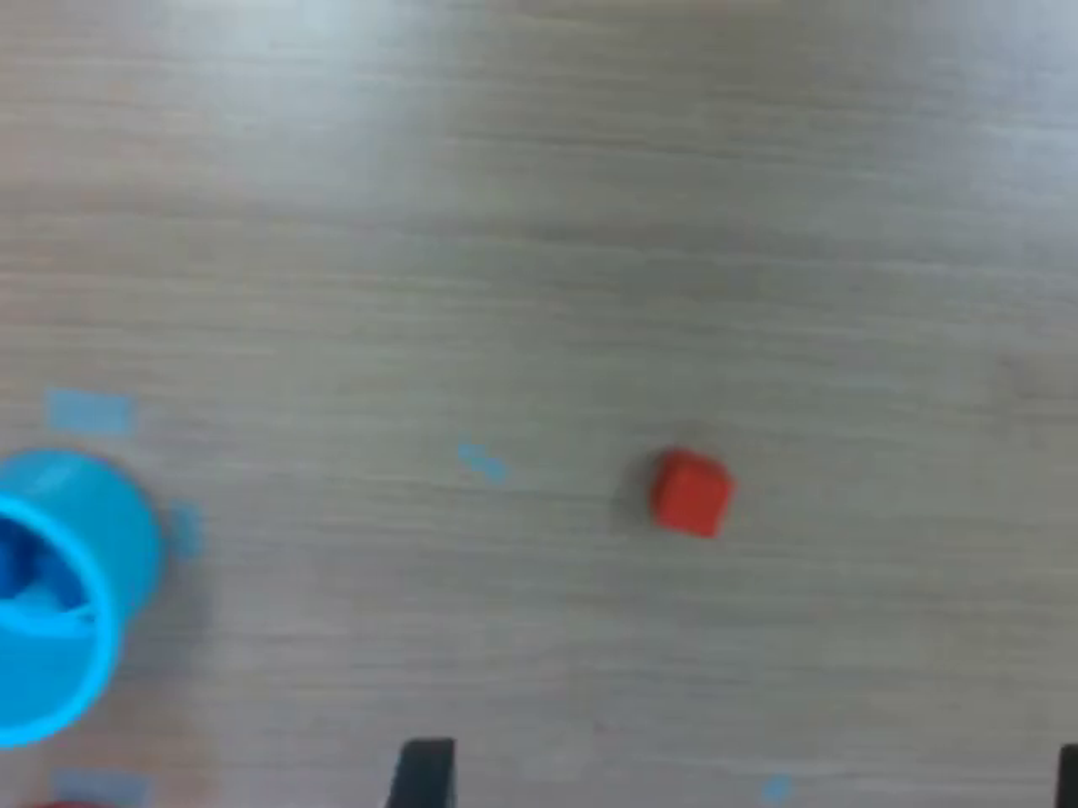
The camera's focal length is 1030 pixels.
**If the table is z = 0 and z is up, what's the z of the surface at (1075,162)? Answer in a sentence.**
Measured up from the table, the surface at (1075,162) is at 0.0 inches.

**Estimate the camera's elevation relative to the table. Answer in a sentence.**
The lens's height over the table is 16.1 inches.

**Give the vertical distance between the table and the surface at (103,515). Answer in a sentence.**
Measured up from the table, the surface at (103,515) is at 1.7 inches.

